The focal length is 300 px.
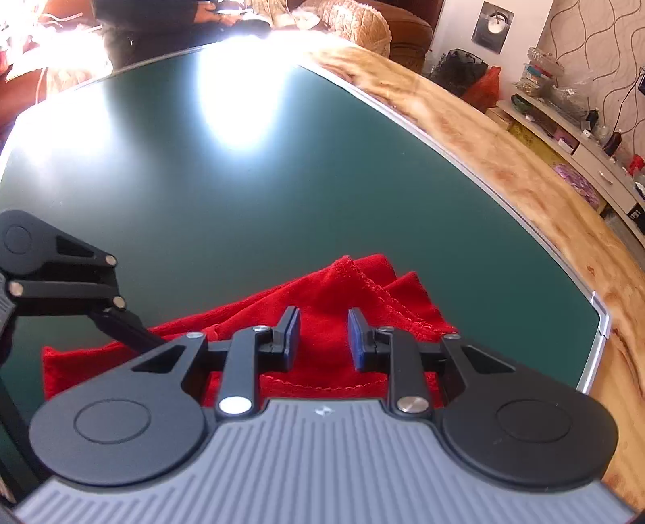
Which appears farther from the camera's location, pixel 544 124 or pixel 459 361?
pixel 544 124

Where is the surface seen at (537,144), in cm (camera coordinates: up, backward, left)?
(64.3, -138.3, -125.4)

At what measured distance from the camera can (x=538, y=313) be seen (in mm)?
228

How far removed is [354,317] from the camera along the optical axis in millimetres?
124

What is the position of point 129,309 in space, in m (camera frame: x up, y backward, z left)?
(-0.040, -0.179, 0.140)

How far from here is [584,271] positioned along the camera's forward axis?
29.5 centimetres

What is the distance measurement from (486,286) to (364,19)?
135.9 cm

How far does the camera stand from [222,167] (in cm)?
27.9

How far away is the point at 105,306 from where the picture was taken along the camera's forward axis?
0.128 m

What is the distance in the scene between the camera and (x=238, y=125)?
33.1cm

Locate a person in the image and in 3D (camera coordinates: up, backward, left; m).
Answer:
(161,24), at (0.642, -0.565, 0.463)

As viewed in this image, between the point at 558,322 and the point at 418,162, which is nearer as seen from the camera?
the point at 558,322

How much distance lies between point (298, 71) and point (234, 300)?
0.451 metres

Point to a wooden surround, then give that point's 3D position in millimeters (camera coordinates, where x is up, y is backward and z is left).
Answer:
(503, 177), at (112, -385, -266)

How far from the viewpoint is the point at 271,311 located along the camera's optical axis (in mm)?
171

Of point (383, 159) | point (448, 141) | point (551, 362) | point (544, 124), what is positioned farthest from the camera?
point (544, 124)

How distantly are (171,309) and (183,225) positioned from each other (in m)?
0.078

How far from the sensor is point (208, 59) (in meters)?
0.488

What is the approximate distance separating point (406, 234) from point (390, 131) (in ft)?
0.596
